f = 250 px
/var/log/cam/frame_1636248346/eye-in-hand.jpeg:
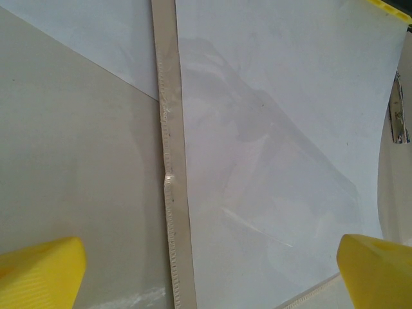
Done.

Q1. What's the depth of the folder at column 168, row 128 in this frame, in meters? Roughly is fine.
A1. 0.13 meters

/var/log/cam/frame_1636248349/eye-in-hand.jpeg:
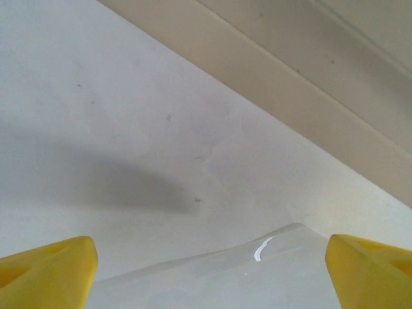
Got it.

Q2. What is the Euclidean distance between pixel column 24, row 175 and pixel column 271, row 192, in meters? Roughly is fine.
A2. 0.11 meters

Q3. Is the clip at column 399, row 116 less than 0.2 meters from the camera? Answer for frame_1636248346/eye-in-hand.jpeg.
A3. no

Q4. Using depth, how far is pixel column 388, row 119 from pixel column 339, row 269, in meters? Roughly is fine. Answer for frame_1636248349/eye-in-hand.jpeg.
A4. 0.06 meters

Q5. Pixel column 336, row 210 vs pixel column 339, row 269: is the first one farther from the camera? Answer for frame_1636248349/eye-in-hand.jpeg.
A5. yes

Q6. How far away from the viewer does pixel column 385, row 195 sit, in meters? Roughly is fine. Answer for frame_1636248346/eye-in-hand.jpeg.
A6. 0.26 meters

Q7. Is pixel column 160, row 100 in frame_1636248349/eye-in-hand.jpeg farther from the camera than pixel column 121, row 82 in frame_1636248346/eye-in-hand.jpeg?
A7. no

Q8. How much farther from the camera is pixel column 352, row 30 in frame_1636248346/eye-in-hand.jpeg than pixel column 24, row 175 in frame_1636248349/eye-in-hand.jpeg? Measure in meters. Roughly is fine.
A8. 0.13 meters

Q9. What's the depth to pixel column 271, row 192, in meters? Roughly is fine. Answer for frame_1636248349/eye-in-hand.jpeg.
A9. 0.11 meters

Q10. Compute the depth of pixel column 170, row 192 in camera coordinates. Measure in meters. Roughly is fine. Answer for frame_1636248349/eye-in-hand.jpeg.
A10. 0.11 meters

